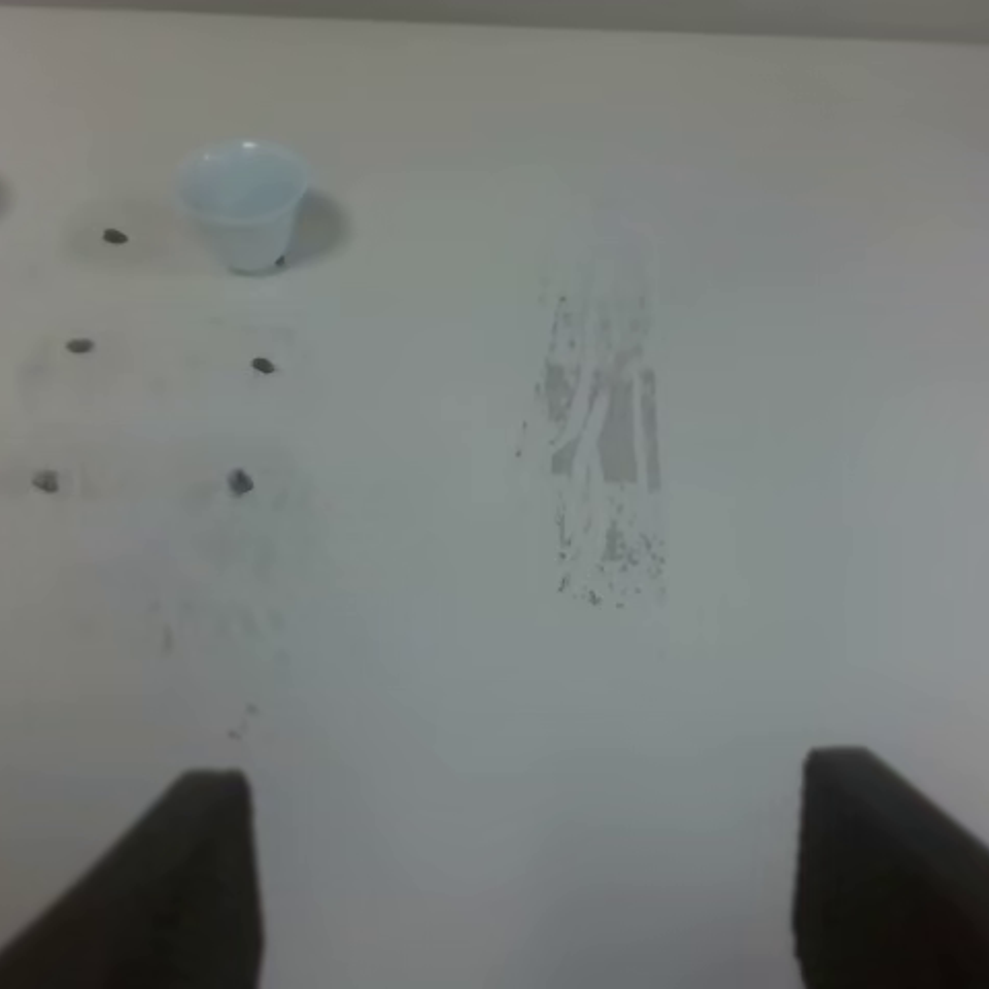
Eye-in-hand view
The real-world width of the cup at (240,186) is close to 0.053 m.
From the lens, the cup at (240,186) is about 0.548 m away.
